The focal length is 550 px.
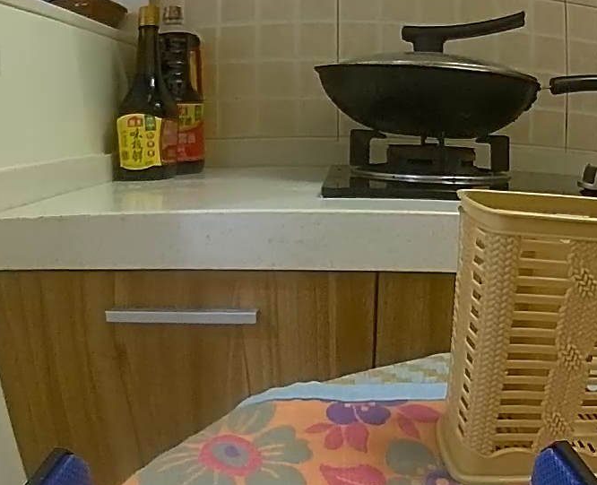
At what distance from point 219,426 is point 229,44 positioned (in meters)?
0.846

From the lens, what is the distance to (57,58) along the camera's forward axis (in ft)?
2.144

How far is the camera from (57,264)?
1.573 ft

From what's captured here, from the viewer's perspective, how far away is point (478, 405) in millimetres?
252

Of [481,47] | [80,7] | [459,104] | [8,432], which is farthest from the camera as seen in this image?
[481,47]

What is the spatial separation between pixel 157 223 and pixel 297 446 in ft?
0.792

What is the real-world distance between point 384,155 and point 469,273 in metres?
0.533

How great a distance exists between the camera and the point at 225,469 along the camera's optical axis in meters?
0.273

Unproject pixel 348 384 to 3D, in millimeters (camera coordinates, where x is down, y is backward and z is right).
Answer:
(98, -372, 35)

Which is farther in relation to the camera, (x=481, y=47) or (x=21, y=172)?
(x=481, y=47)

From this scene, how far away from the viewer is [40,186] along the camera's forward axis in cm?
60.9

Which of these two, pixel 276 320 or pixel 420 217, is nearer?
pixel 420 217

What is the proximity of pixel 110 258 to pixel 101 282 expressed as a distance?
0.030 meters

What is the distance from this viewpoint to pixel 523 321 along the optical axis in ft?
0.783

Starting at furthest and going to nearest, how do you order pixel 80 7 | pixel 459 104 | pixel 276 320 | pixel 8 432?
pixel 80 7, pixel 459 104, pixel 8 432, pixel 276 320

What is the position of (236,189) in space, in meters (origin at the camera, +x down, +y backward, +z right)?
(-0.062, -0.638, -0.072)

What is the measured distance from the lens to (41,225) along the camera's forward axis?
1.547 feet

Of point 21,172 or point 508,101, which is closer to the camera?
point 21,172

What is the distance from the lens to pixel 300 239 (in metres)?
0.454

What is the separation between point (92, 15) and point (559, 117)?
0.872m

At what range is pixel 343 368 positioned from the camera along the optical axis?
488 millimetres

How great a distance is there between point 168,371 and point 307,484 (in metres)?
0.271

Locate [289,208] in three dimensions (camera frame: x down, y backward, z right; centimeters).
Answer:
(-2.9, -46.2, -0.7)
